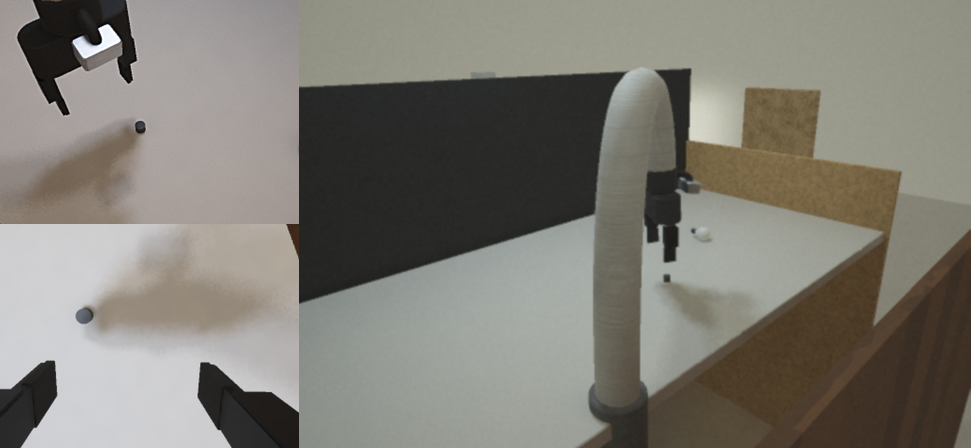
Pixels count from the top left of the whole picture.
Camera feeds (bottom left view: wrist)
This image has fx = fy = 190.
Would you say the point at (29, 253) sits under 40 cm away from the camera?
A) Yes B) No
A
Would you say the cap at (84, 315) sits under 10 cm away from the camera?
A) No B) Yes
A
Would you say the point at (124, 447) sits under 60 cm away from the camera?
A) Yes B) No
A
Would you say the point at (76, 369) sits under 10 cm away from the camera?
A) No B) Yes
A
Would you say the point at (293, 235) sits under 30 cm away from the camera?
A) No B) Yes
A
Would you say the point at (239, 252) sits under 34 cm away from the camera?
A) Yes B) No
A
